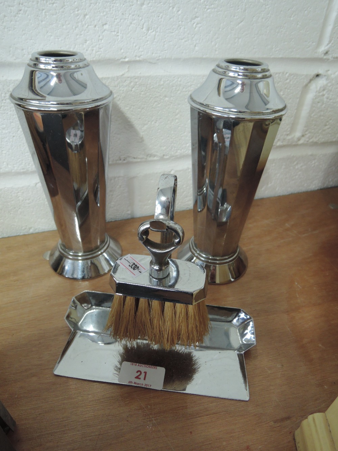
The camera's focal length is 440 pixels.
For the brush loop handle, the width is 30 mm.
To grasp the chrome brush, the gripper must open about 73 mm.
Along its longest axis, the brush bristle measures 80 mm.
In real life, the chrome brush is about 129 mm long.
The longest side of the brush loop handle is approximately 42 mm.
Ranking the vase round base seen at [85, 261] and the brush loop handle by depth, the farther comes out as the vase round base.
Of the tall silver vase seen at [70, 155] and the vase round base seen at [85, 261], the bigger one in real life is the tall silver vase.
